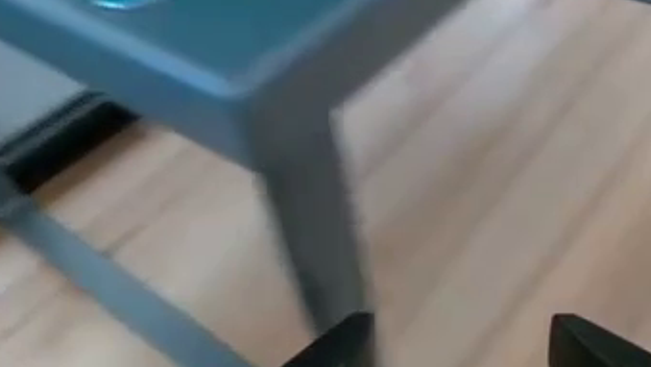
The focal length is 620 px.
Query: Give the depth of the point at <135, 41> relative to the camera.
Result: About 8.3 centimeters from the camera.
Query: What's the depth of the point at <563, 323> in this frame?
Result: Looks like 9.6 centimeters.
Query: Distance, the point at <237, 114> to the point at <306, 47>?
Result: roughly 1.2 centimeters
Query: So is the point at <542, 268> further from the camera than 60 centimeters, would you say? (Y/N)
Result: N.
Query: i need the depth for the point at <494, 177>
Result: Depth: 26.5 centimeters.
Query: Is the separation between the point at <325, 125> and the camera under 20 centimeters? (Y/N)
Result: Y.
